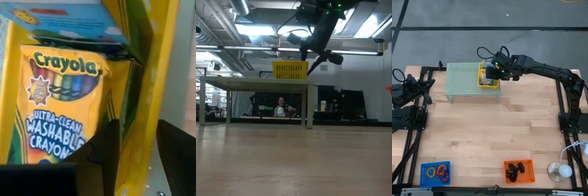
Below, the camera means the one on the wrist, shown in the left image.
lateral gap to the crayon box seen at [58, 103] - 5.2 centimeters left
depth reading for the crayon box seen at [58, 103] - 11.5 centimeters
